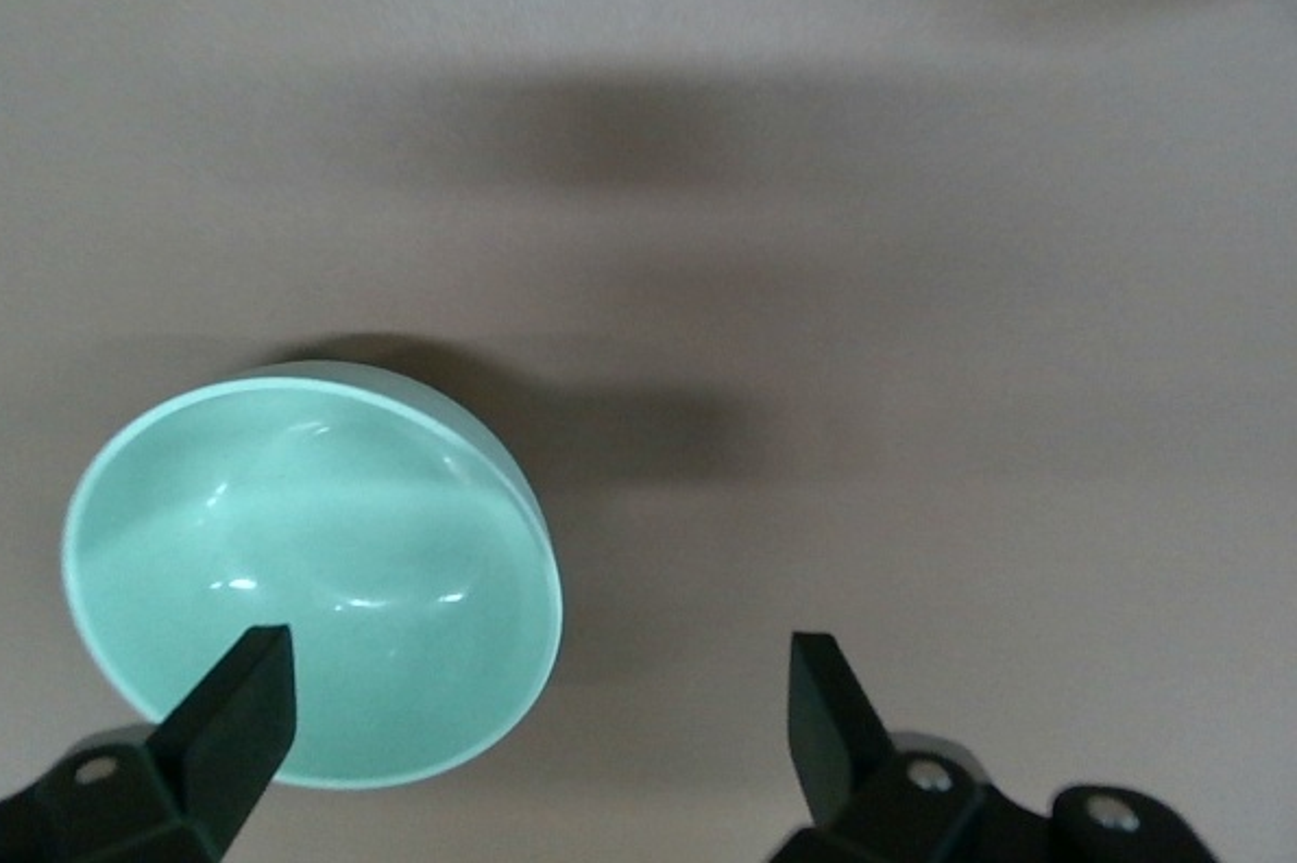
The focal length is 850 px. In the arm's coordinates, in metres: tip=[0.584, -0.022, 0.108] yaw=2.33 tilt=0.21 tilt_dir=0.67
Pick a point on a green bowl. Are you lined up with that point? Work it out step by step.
Green bowl: pixel (314, 572)
Spot straight below the gripper: (573, 419)
Gap right in the picture ≈ -0.087 m
Gap up in the picture ≈ -0.051 m
Picture right, in the arm's axes = (cos(yaw), sin(yaw)) = (cos(2.33), sin(2.33)) = (-0.688, 0.725)
Picture up, in the arm's axes = (-sin(yaw), cos(yaw)) = (-0.725, -0.688)
Move = gap right × picture right + gap up × picture up = -0.087 × (-0.688, 0.725) + (-0.051) × (-0.725, -0.688) = (0.097, -0.028) m
Goal = tip + move = (0.584, -0.022) + (0.097, -0.028) = (0.681, -0.050) m
Distance to move = √(0.097² + (-0.028)²) = 0.101 m
Lined up (within 0.02 m)? 0.101 ≥ 0.02, so no
